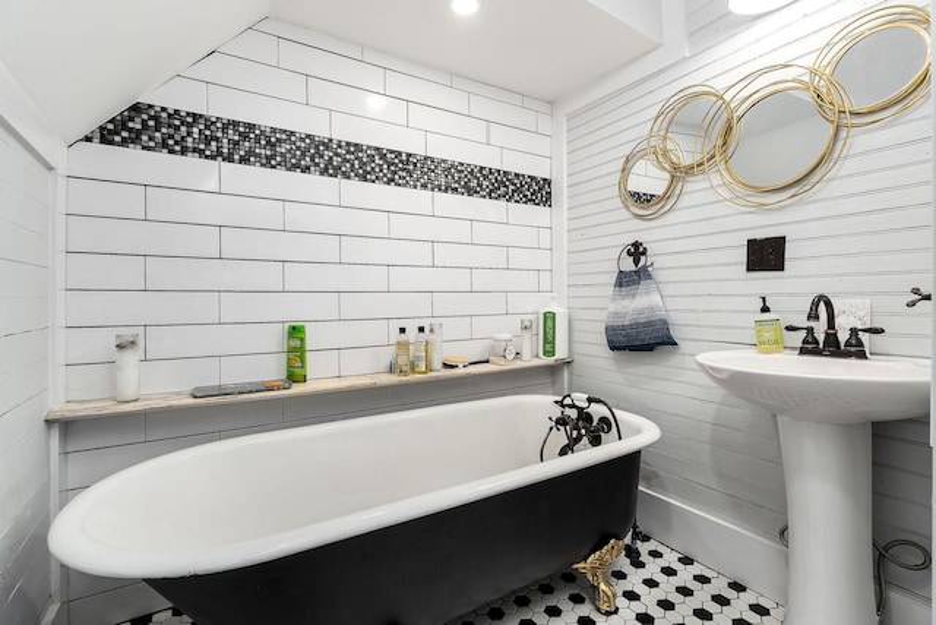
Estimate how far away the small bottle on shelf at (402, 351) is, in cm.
205.3
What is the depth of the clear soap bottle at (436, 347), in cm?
218.2
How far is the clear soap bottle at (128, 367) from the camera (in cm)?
153.3
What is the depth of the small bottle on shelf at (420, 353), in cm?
210.2
